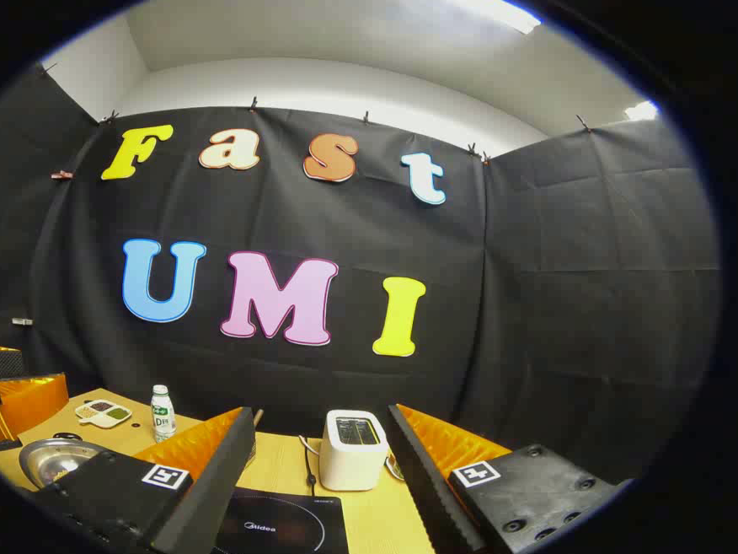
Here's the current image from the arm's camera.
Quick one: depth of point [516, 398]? 84.3 centimetres
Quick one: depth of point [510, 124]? 162.2 centimetres
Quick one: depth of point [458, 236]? 115.1 centimetres
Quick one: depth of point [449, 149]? 126.1 centimetres
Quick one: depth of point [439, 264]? 109.6 centimetres
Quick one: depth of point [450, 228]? 114.5 centimetres
